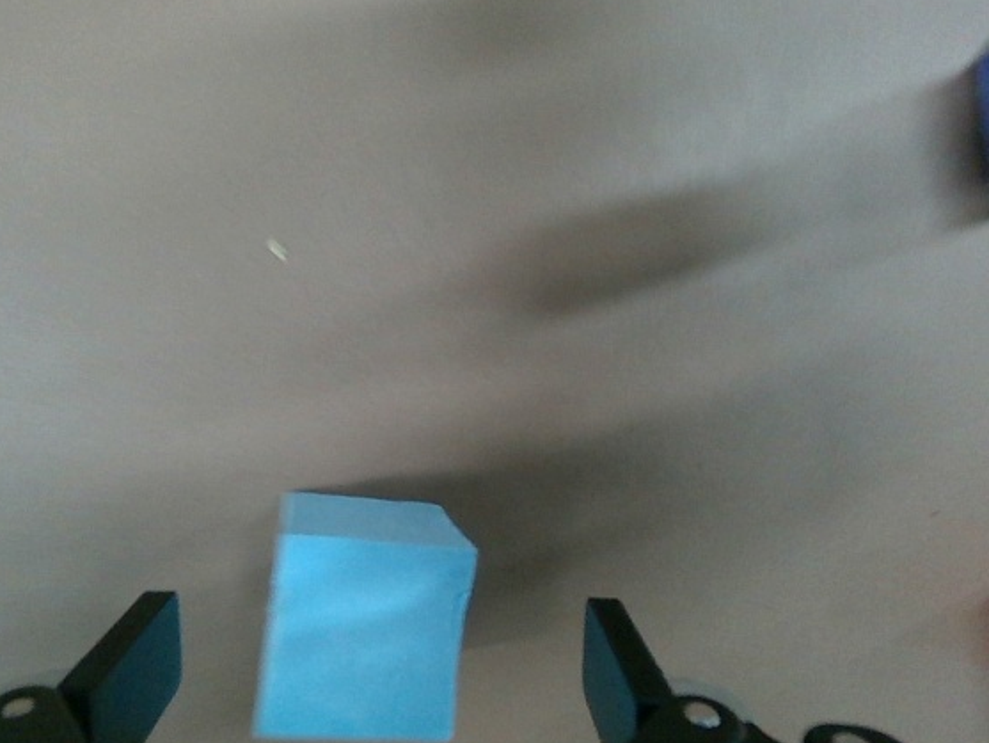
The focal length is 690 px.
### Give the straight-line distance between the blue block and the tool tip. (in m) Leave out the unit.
0.022

